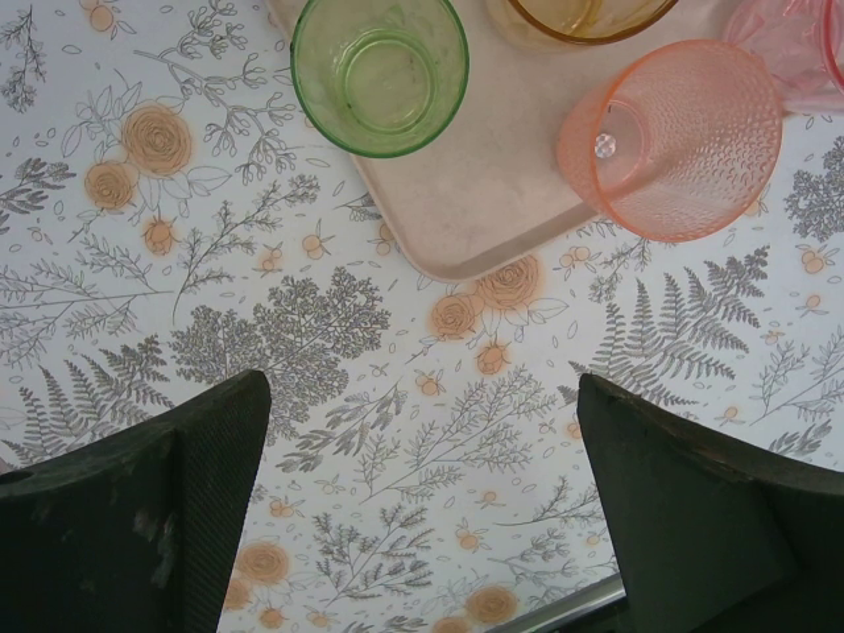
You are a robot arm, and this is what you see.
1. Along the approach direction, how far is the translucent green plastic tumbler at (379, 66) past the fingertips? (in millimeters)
205 millimeters
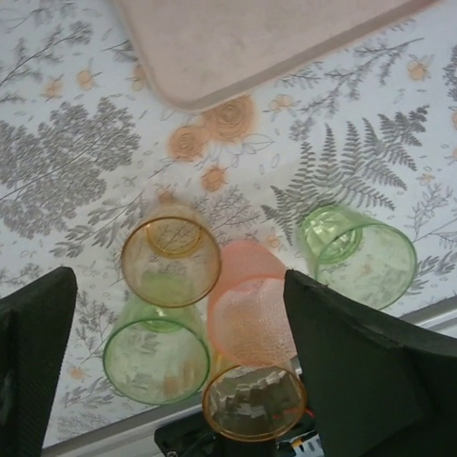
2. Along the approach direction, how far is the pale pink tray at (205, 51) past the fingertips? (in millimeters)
213 millimeters
